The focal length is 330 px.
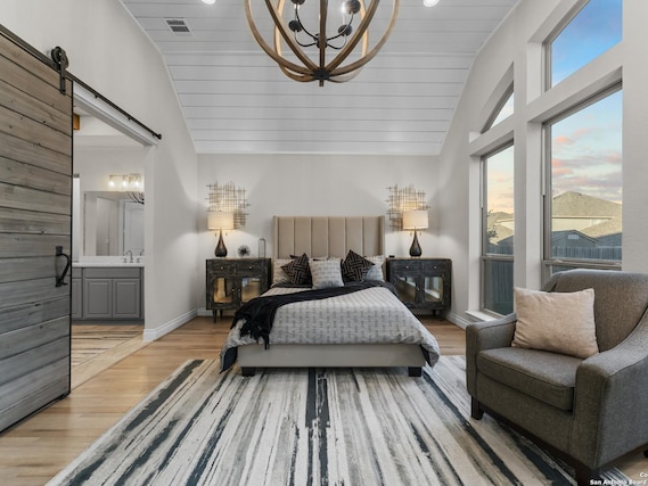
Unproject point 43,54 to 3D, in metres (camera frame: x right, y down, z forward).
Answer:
(-1.97, -1.33, 2.34)

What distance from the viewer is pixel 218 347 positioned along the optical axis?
367 cm

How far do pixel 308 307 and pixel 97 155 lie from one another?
14.3 ft

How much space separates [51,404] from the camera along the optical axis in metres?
2.37

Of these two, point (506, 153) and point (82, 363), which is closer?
point (82, 363)

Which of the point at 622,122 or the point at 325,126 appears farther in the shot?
the point at 325,126

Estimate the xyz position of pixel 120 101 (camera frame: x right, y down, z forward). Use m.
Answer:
(-1.99, -1.38, 3.24)

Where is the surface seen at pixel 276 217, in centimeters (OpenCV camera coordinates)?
(-73, -38, 505)

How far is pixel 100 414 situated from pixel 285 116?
3965 millimetres

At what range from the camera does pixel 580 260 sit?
2.76 meters

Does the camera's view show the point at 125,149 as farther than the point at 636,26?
Yes

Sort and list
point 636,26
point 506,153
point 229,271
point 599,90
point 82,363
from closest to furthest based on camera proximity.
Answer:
point 636,26
point 599,90
point 82,363
point 506,153
point 229,271

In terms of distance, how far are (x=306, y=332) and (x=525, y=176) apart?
2502 millimetres

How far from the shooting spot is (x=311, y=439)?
6.42ft

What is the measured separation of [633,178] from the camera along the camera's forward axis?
6.95 feet

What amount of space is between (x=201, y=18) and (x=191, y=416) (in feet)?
12.4

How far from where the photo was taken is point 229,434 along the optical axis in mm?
2017

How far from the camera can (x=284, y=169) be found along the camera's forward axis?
522 cm

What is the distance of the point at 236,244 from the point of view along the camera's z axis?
17.1ft

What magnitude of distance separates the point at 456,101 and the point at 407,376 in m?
3.70

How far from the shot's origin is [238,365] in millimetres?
3036

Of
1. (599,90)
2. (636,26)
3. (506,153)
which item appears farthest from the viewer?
(506,153)

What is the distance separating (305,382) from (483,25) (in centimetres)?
408
